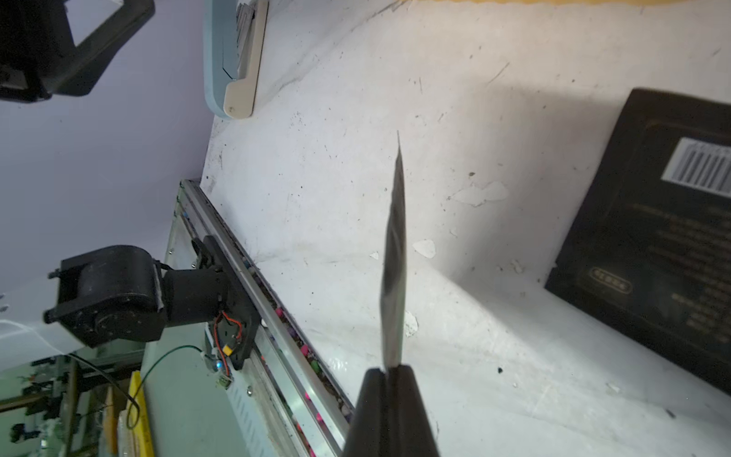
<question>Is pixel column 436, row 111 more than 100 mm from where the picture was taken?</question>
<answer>Yep.</answer>
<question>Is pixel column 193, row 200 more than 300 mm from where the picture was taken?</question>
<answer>Yep.</answer>
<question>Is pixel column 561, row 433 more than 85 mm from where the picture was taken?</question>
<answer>Yep.</answer>
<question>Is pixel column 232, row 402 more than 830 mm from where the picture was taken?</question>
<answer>Nope.</answer>
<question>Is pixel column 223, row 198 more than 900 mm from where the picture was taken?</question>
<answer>Nope.</answer>
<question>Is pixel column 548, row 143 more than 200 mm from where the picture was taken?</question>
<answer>Nope.</answer>
